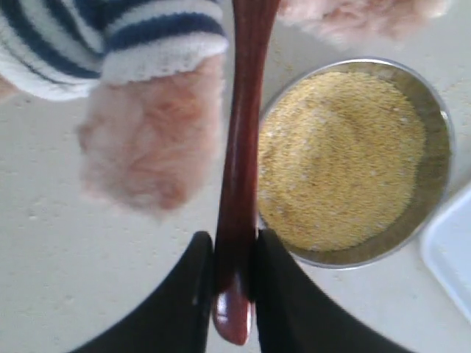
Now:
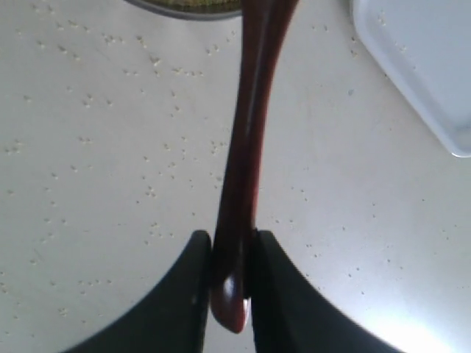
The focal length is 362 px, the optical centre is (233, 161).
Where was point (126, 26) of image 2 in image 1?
hidden
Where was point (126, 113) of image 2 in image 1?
hidden
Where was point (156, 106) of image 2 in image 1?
hidden
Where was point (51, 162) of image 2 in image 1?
hidden
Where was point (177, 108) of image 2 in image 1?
hidden
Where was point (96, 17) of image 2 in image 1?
hidden
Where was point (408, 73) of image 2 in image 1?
[461, 288]
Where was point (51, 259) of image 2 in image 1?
out of view
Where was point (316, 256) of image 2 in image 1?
out of view
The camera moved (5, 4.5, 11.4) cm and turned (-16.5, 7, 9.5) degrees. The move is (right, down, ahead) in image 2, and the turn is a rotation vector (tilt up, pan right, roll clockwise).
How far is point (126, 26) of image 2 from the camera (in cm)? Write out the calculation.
Same point in image 1: hidden, so can't triangulate
Depth ≈ 19.7 cm
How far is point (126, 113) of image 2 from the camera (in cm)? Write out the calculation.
Same point in image 1: hidden, so can't triangulate
Depth ≈ 21.6 cm
